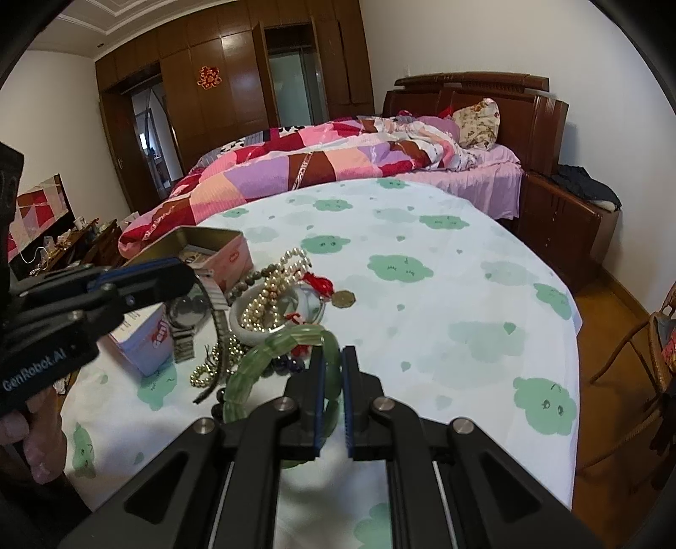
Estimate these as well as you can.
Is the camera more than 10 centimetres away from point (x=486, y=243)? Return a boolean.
True
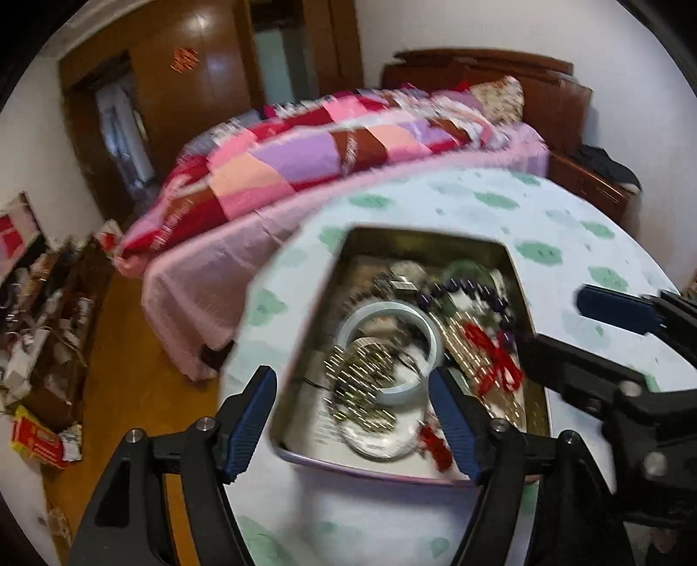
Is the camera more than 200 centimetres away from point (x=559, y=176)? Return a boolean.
False
